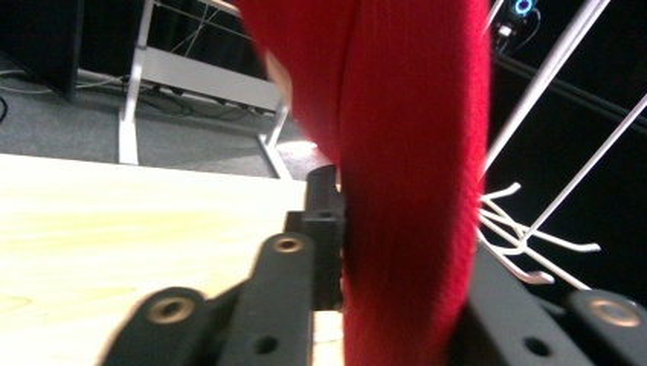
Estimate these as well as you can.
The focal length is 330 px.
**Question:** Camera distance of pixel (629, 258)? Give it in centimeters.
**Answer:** Approximately 101.2 cm.

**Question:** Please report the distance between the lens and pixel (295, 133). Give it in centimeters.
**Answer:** Roughly 230.9 cm from the viewpoint.

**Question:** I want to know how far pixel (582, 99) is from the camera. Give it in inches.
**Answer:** I'd estimate 42.6 in.

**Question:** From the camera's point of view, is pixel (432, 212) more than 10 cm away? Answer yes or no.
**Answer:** No.

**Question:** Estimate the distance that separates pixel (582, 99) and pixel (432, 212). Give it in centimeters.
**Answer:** approx 135.0 cm

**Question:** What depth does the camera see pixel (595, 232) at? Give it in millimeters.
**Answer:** Somewhere near 1067 mm.

